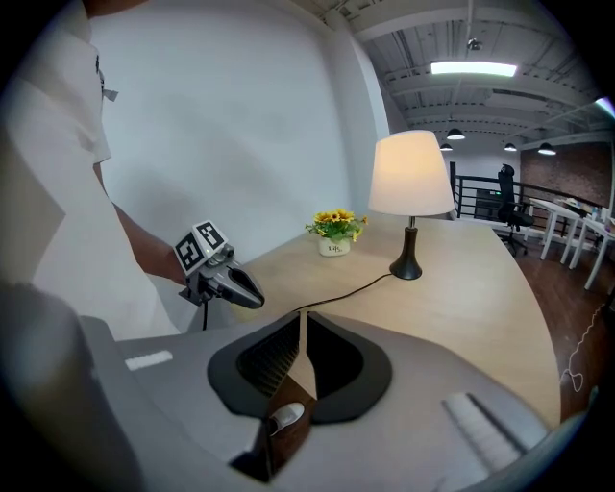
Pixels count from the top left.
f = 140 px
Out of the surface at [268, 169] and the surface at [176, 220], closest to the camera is the surface at [176, 220].
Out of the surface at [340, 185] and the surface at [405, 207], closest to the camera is the surface at [405, 207].
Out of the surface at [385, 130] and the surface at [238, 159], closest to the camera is the surface at [238, 159].
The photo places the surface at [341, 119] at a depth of 102.0 cm.
